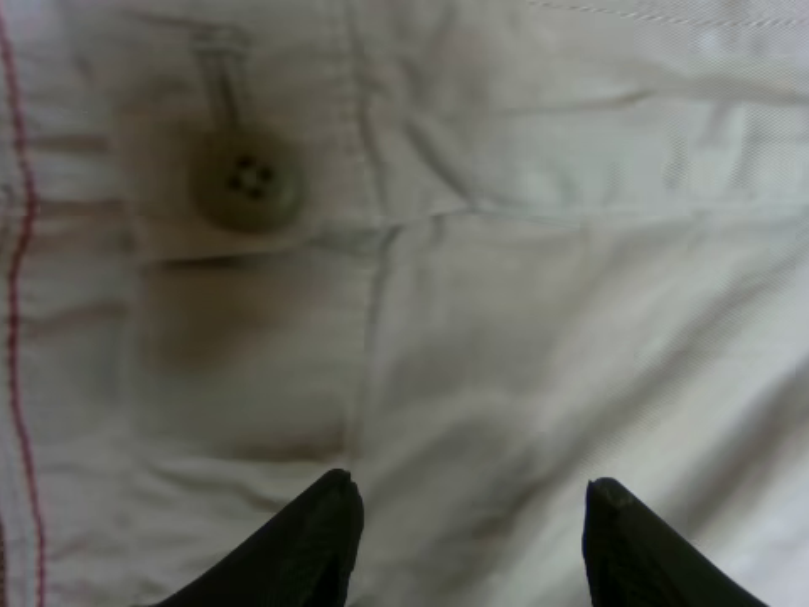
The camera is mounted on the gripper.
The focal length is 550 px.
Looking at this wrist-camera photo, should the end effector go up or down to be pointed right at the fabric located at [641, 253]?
Up
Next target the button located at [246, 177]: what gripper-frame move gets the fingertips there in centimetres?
Left: 4.5 centimeters, up: 4.7 centimeters and forward: 4.0 centimeters
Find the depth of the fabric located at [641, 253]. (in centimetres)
Approx. 13.5 centimeters
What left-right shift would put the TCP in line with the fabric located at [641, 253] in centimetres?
Right: 4.2 centimeters
